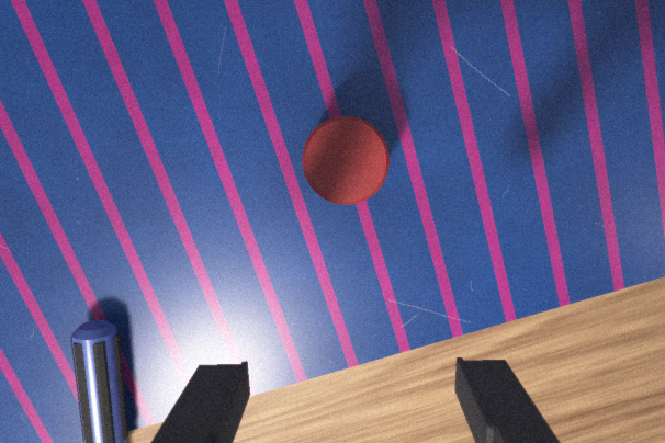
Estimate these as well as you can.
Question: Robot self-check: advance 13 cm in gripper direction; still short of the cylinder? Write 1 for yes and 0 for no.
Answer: 0

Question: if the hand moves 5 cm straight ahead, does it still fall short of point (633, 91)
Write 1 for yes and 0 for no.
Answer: 1

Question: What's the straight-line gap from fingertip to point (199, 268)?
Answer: 10.8 cm, roughly.

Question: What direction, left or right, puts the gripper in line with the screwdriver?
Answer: Left, that's it.

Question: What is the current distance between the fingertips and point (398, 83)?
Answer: I estimate 12.4 cm.

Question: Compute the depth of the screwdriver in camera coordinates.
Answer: Approximately 20.2 cm.

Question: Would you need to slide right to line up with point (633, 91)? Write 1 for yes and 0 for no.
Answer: 1

